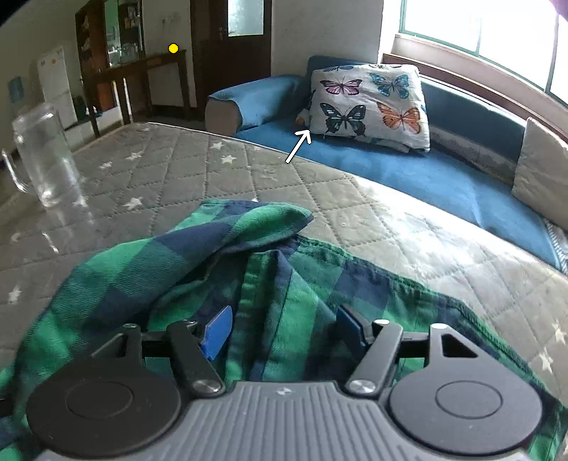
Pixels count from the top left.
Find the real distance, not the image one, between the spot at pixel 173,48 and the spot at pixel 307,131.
Taking depth into account, the spot at pixel 173,48 and the spot at pixel 307,131 are 196.7 cm apart.
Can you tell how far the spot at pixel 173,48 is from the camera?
The spot at pixel 173,48 appears at a camera distance of 190.3 cm.
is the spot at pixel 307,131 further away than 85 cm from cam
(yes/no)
yes
